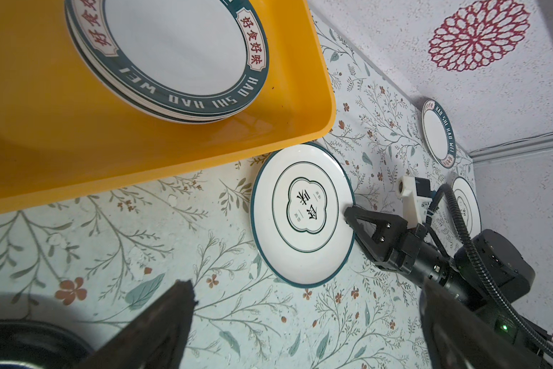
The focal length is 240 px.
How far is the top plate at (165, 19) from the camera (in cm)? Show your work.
Real span ≈ 17.4 cm
Opposite edges: (77, 30), (263, 30)
Span in pixels = 263 − 77 = 186 px
Distance from the camera = focal length × real span ÷ span in pixels = 240 × 17.4 ÷ 186 = 22.5 cm
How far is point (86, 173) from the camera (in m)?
0.204
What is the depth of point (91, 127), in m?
0.214
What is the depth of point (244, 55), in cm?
28.2
